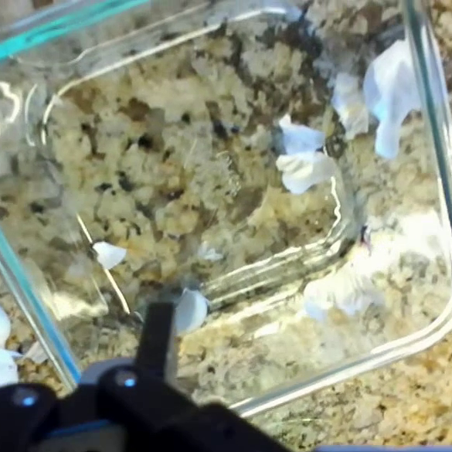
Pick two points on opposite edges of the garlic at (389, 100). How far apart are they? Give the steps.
Actual span ≈ 2.4 cm
Edge pixels: (366, 105), (418, 94)
Span in the image = √((418 - 366)² + (105 - 94)²) = 53 px
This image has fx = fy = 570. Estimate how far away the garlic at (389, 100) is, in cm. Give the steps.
Distance from the camera = focal length · actual span / span in the image = 570 · 2.4 / 53 = 25.8 cm
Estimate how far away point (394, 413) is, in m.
0.324
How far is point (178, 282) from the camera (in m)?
0.272
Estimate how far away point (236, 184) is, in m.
0.257
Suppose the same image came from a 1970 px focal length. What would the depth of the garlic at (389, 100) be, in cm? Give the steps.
Distance from the camera = focal length · actual span / span in the image = 1970 · 2.4 / 53 = 89.2 cm
